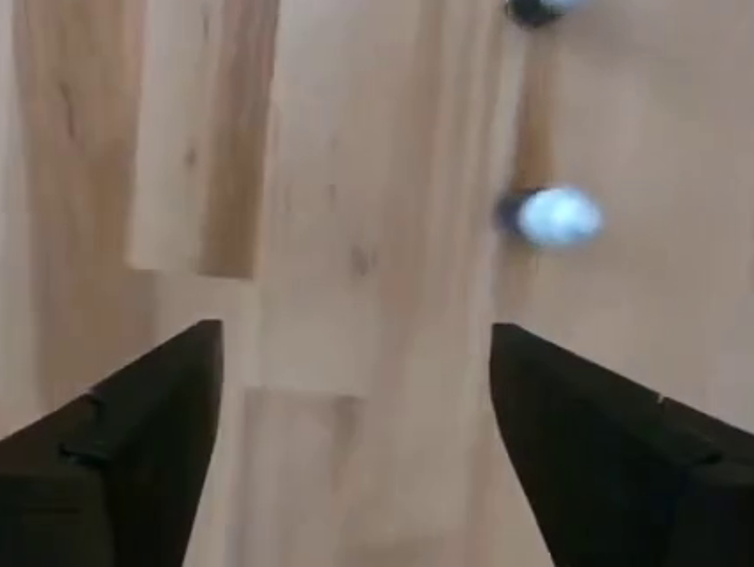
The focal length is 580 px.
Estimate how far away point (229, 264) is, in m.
0.201
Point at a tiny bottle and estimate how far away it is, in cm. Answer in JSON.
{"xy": [551, 215], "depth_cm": 17.2}
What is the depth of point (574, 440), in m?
0.075
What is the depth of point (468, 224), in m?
0.205
